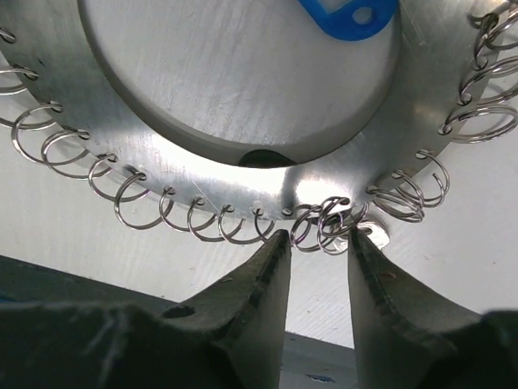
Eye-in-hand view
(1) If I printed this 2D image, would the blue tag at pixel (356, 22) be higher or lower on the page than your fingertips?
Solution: higher
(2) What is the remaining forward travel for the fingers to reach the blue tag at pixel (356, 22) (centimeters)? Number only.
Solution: 1.7
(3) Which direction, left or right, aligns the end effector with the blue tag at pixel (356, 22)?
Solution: right
